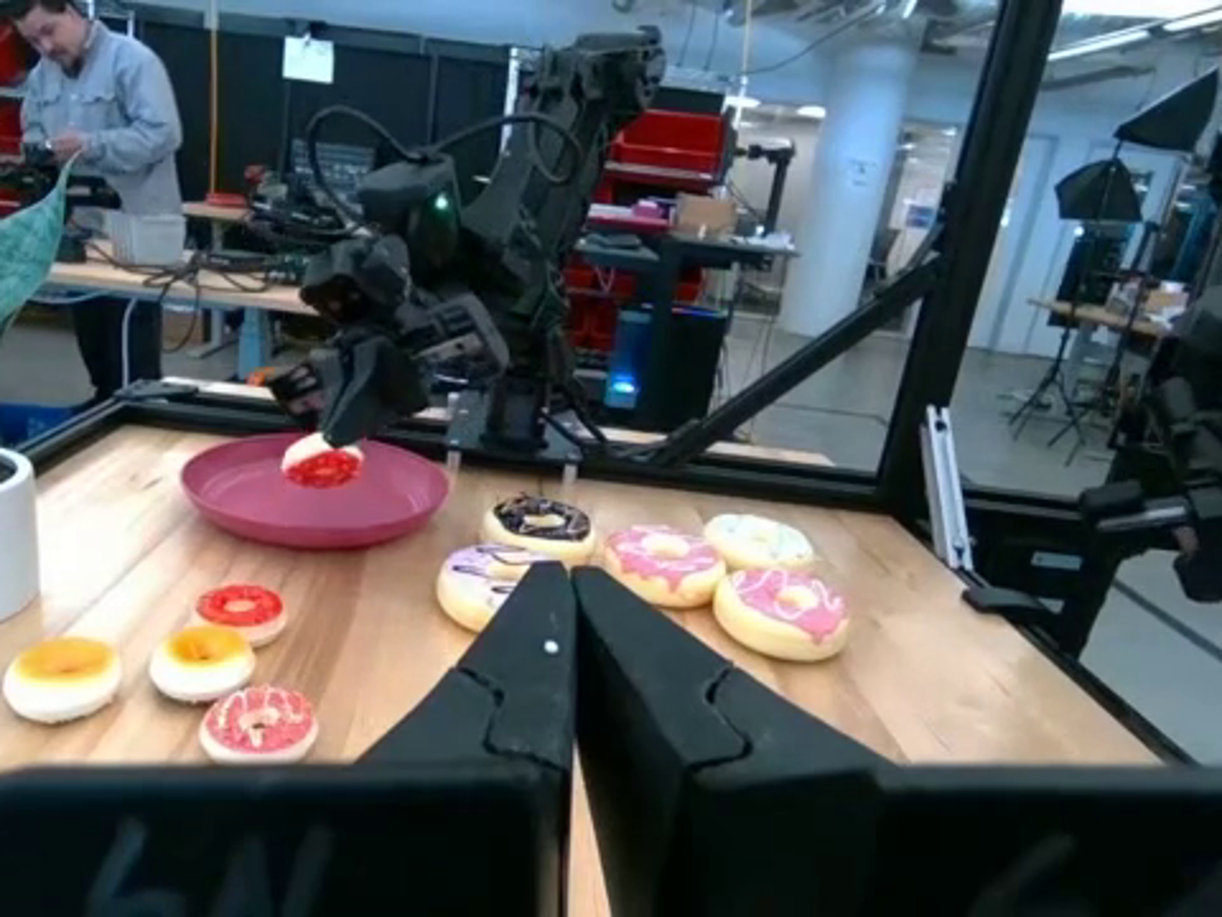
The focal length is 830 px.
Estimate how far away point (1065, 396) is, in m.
4.048
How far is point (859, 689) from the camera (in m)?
0.470
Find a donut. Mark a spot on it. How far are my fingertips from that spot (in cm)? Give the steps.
Where the fingertips would meet: pixel (572, 611), depth: about 11.0 cm
Donut: pixel (780, 610), depth: about 49.4 cm
Forward = object depth - fingertip depth = 49.4 - 11.0 = 38.4 cm
Right of the fingertips: about 16.1 cm
Down from the fingertips: about 6.7 cm
Total distance = sqrt(forward^2 + right^2 + down^2) = sqrt(38.4^2 + 16.1^2 + 6.7^2) = 42.2 cm
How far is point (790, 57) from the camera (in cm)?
431.0
